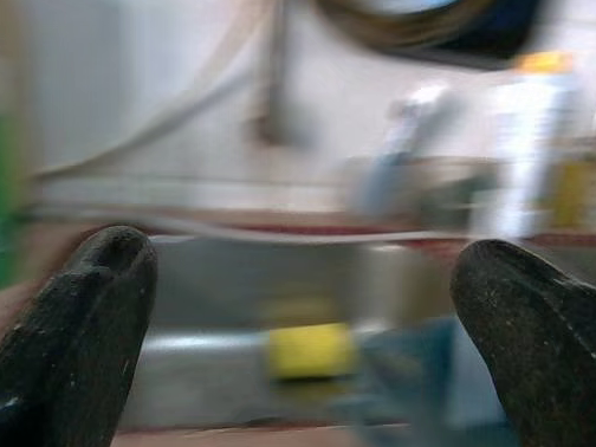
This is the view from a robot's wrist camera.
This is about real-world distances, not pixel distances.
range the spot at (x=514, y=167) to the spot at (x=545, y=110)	7.3 cm
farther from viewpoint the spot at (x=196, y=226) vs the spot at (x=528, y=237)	the spot at (x=528, y=237)
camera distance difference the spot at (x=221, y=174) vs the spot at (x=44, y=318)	55.1 cm
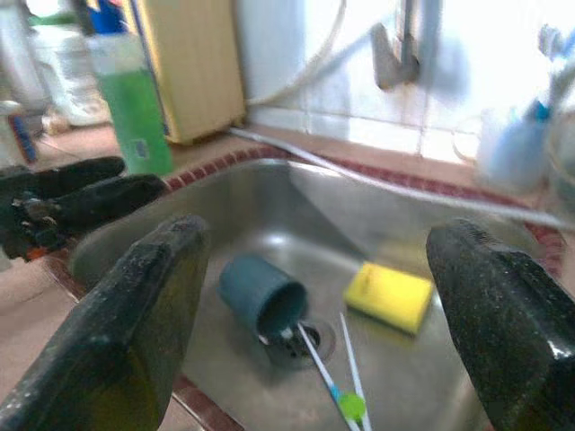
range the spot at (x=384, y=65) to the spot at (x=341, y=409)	35.8 cm
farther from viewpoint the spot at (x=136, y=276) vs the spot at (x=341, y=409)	the spot at (x=341, y=409)
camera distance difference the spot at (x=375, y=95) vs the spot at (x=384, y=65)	9.8 cm
